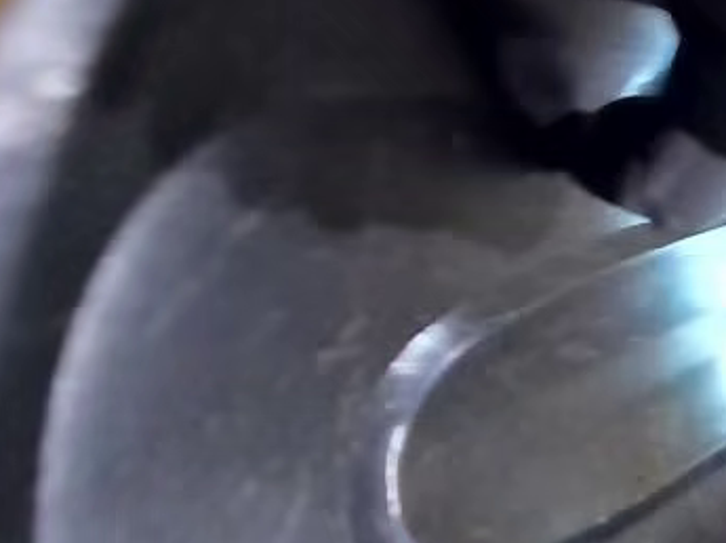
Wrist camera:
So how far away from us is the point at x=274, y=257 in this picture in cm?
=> 8.4 centimeters
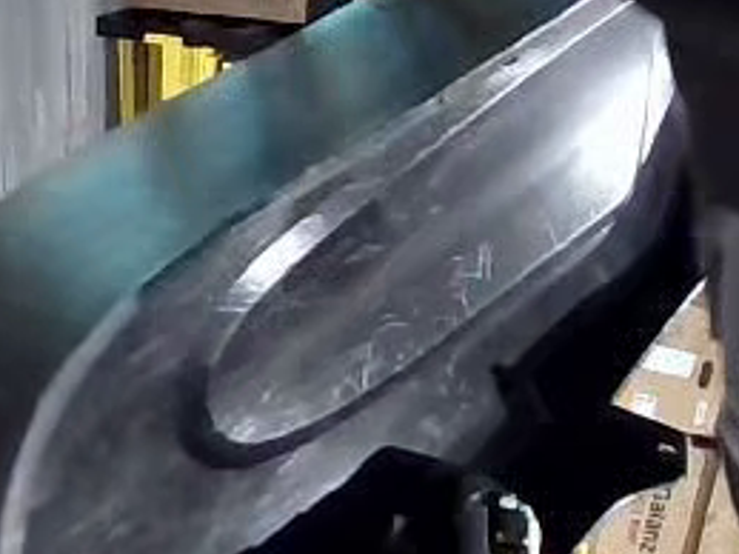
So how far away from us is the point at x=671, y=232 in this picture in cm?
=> 29.0 centimeters
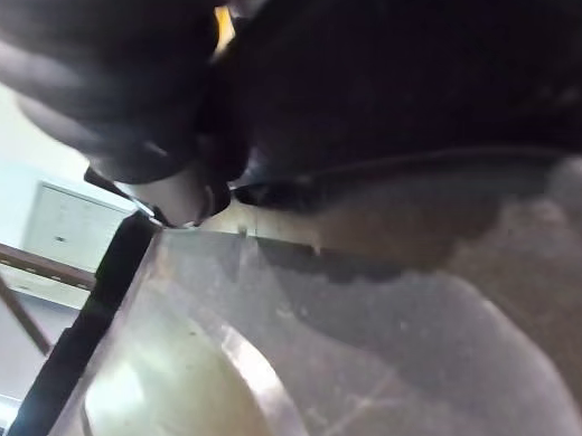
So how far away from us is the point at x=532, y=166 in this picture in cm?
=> 7.1 centimeters
